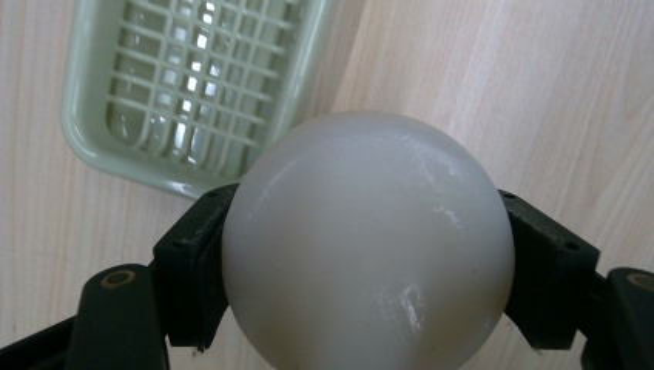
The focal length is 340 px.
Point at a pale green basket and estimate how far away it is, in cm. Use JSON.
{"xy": [192, 73], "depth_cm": 13.7}
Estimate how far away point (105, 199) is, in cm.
16.5
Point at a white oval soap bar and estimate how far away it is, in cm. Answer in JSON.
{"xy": [369, 242], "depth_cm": 6.8}
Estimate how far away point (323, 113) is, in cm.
15.4
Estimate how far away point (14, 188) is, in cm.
16.5
